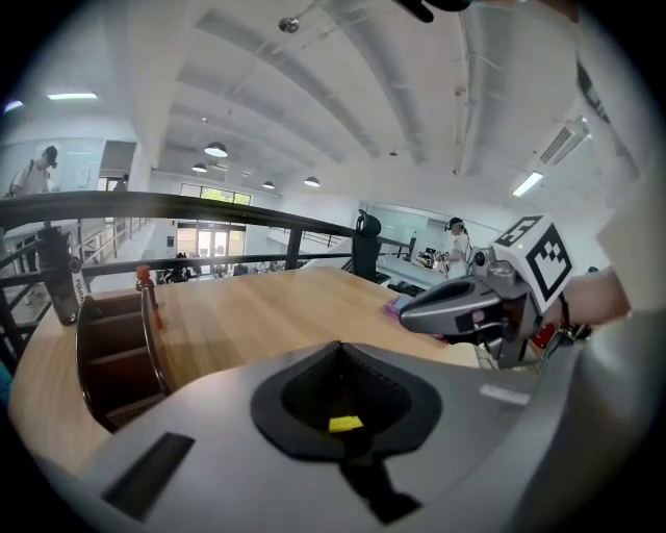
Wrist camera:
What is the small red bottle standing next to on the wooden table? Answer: The red bottle is next to a dark brown box with open compartments.
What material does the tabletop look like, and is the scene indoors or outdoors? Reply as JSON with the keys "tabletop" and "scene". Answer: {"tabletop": "wood", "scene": "indoors"}
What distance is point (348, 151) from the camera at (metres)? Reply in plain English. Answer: Approximately 4.83 m.
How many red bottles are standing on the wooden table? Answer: Just one.
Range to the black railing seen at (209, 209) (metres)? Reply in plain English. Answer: Roughly 0.46 m from the viewpoint.
